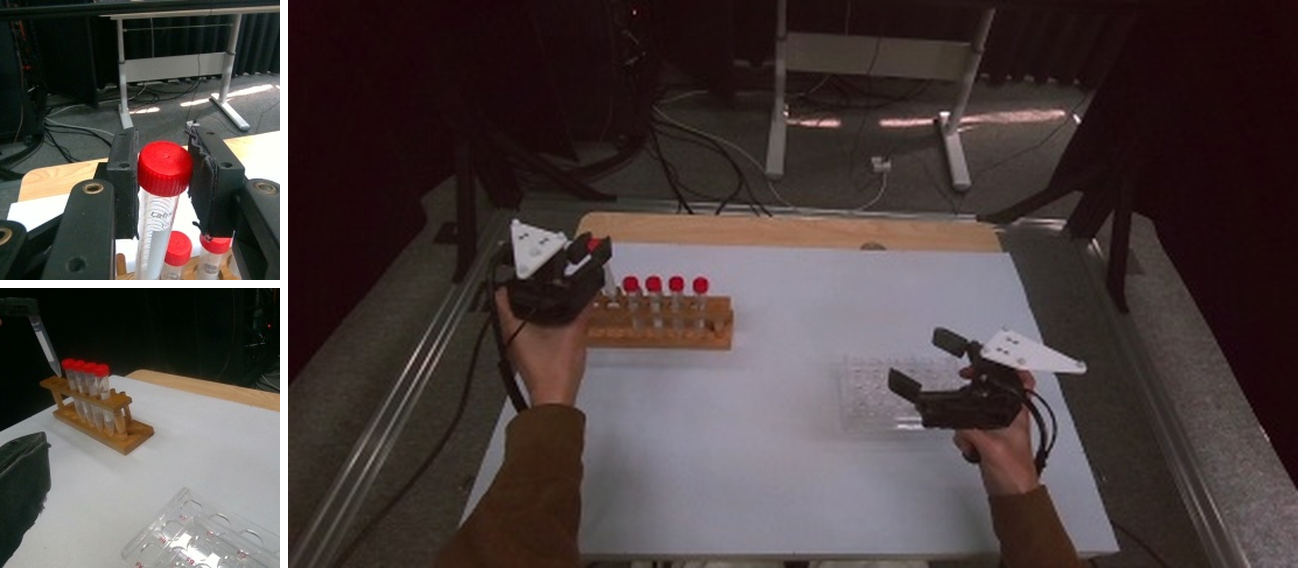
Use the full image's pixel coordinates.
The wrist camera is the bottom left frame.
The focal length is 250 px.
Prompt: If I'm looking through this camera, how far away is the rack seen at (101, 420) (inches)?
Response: approximately 16.8 in

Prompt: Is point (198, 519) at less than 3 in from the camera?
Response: no

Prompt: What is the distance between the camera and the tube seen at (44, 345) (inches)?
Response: approximately 16.1 in

